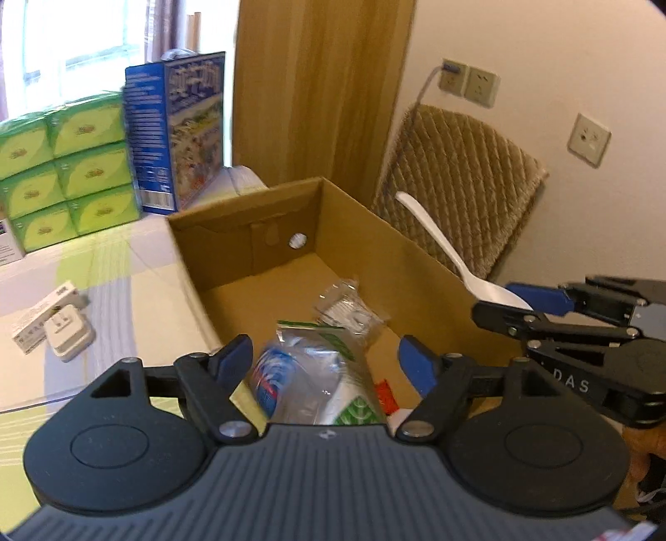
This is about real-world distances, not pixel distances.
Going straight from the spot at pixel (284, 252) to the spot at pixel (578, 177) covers 617mm.
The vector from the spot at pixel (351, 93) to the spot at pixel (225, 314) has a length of 658mm.
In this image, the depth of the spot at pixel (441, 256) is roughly 768mm.
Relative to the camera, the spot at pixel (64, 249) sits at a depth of 407mm.
